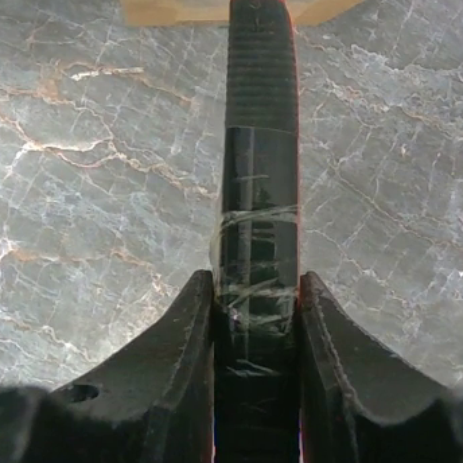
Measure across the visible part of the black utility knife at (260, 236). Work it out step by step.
Real span: about 1.7 cm
Edges: (218, 236), (297, 236)
Apparent span = 297 - 218 = 79 px
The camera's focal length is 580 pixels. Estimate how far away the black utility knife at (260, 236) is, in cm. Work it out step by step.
Distance = focal length * real span / apparent span = 580 * 1.7 / 79 = 12.5 cm
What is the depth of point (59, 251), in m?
0.29
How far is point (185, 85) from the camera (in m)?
0.28
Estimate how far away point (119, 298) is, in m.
0.30
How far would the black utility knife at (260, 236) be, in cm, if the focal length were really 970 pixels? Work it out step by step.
Distance = focal length * real span / apparent span = 970 * 1.7 / 79 = 20.9 cm
